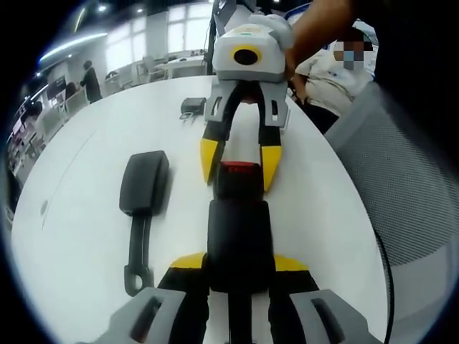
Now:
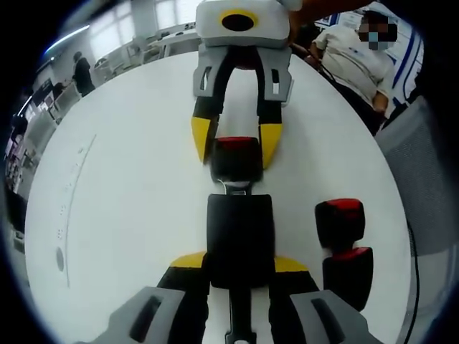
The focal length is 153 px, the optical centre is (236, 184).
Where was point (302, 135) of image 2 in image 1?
[233, 129]
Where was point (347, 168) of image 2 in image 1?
hidden
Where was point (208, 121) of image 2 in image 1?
moved
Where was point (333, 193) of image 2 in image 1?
hidden
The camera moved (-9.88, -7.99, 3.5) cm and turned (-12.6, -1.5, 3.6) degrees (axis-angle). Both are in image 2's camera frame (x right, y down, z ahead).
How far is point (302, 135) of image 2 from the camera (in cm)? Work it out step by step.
Same point in image 1: (233, 129)
Lens distortion: too large to triangulate
Depth by eye ~ 19.2 cm
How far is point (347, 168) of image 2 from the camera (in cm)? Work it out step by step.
Same point in image 1: hidden, so can't triangulate
Depth by eye ~ 17.2 cm
